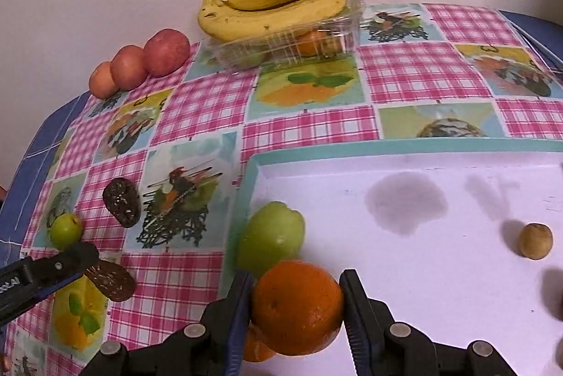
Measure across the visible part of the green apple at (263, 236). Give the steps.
Real span ~ 3.8 cm
Edges: (244, 226), (298, 256)
Apparent span = sqrt((298 - 244)**2 + (256 - 226)**2) = 62 px
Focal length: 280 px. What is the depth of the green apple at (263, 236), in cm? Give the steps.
Distance from the camera = focal length * real span / apparent span = 280 * 3.8 / 62 = 17.2 cm
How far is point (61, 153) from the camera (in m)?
0.373
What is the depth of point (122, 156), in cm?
30.2
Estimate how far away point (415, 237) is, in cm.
17.4
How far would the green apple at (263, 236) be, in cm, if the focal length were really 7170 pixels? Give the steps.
Distance from the camera = focal length * real span / apparent span = 7170 * 3.8 / 62 = 439.5 cm
